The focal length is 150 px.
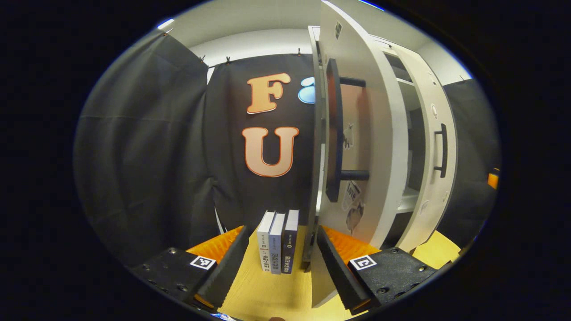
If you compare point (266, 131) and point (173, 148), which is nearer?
point (173, 148)

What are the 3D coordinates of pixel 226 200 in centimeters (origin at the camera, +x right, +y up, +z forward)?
(-35.8, -26.8, 80.0)

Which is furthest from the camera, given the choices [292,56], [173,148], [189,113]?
[292,56]

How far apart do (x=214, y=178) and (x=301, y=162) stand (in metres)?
0.53

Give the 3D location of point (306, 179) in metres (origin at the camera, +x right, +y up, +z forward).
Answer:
(0.118, -0.107, 0.769)

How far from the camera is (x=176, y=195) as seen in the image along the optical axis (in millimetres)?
545

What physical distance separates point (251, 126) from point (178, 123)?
42.0 cm

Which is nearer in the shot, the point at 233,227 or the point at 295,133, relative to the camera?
the point at 295,133

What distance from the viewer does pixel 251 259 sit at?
0.45 metres

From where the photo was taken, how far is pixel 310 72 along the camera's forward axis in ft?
2.41

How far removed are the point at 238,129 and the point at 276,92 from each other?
0.33 metres

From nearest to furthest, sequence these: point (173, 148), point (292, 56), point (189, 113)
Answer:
point (173, 148)
point (189, 113)
point (292, 56)

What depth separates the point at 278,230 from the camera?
0.36 metres

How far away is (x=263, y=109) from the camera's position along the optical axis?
2.507 ft

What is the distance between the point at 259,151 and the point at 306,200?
415 millimetres

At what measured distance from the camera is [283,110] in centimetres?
74.9

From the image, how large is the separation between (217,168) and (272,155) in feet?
1.12

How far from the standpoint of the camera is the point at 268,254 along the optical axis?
36.0 cm

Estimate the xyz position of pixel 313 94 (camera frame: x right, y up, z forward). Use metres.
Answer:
(0.160, 0.439, 0.714)

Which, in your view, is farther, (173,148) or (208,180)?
(208,180)

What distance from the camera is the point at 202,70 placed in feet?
2.32

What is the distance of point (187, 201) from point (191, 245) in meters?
0.30

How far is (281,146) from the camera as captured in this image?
0.76 meters
